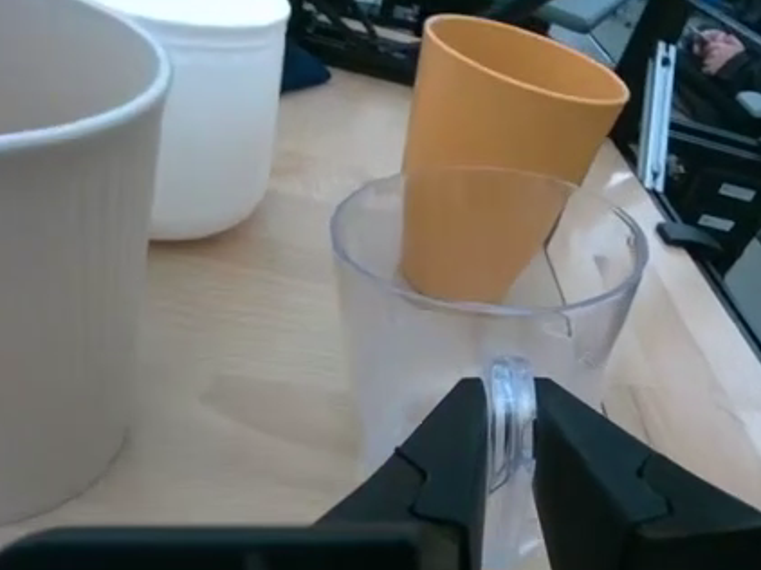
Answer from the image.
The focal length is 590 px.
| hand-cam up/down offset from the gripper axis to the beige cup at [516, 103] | 5 centimeters up |
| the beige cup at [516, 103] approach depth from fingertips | 9 centimeters |
